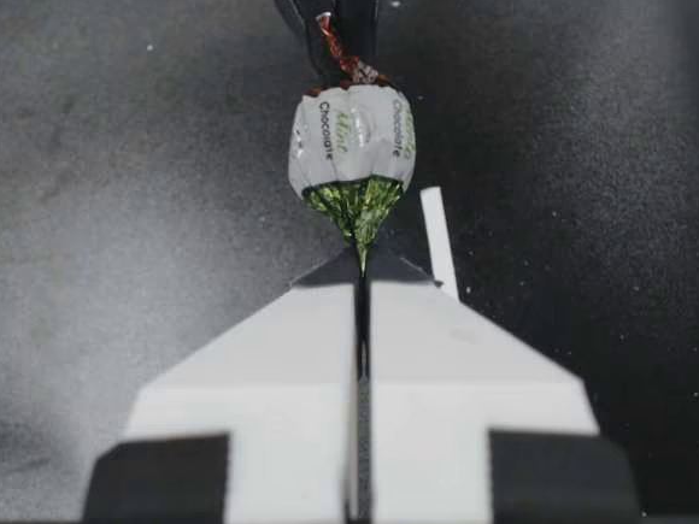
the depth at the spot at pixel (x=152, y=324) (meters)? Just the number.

0.422

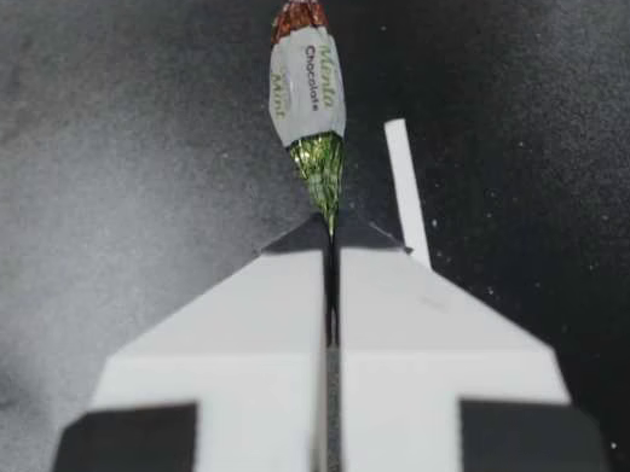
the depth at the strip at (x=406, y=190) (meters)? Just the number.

0.401

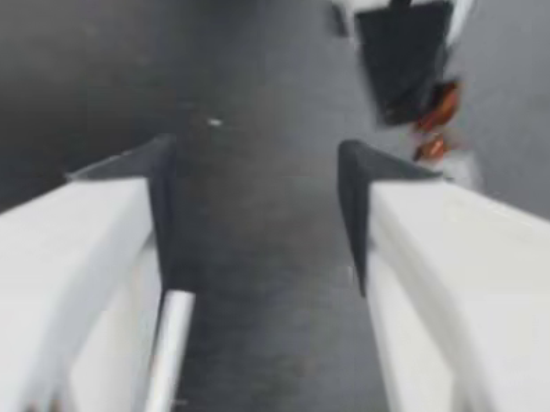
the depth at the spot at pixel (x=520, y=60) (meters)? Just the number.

0.606

